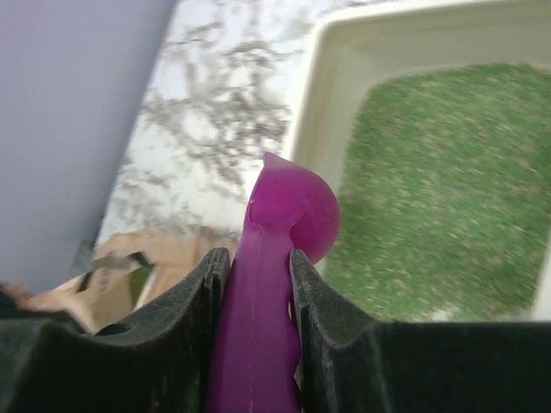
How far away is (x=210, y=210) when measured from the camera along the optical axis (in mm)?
622

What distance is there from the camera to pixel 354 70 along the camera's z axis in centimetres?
43.3

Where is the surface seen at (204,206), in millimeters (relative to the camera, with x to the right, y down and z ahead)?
(-120, -1, 632)

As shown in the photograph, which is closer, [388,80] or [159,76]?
[388,80]

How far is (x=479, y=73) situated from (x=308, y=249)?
12.75 inches

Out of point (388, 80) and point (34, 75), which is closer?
point (388, 80)

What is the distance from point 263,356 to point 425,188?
1.162 ft

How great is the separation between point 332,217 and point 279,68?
43.9cm

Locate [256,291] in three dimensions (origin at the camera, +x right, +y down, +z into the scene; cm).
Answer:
(-0.6, 2.6, 11.6)

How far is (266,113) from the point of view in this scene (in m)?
0.575

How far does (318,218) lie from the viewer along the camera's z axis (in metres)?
0.183

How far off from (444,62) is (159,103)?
0.553 meters

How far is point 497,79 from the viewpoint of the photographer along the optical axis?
374mm

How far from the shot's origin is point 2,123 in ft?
2.223

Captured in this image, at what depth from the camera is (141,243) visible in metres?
0.424

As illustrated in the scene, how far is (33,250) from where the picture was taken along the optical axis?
31.70 inches

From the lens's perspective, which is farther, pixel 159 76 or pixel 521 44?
pixel 159 76
